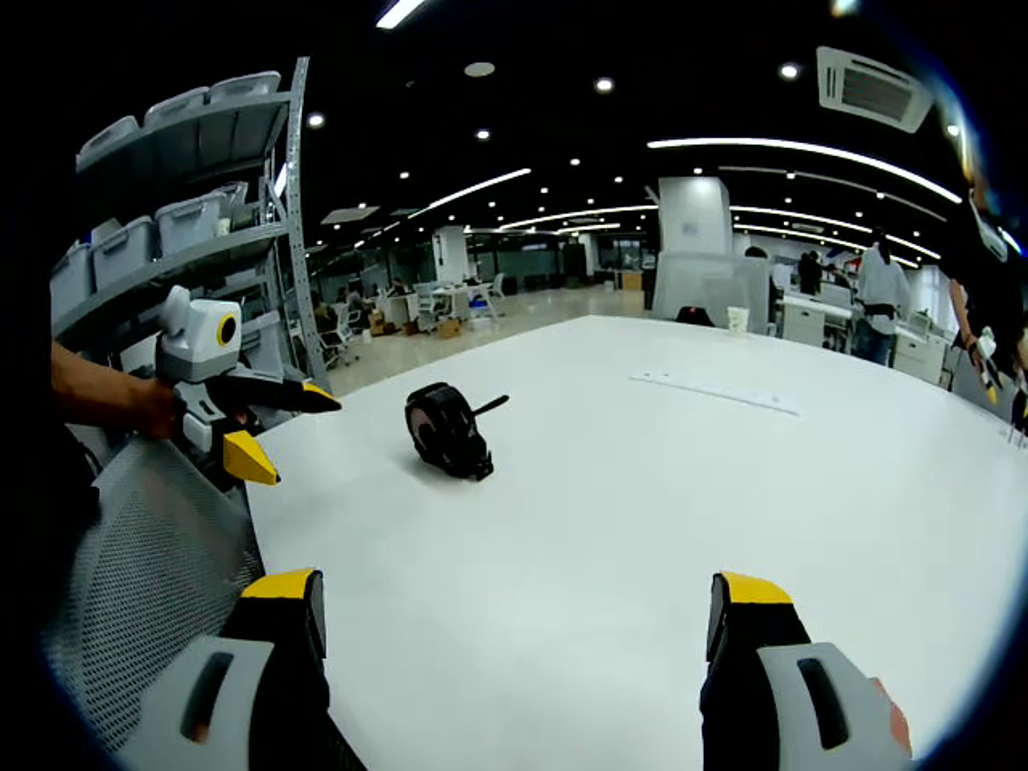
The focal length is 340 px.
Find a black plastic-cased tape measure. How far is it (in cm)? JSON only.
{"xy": [440, 418], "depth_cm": 32.2}
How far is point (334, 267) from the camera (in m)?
5.31
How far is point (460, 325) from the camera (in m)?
4.83
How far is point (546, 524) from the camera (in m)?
0.26
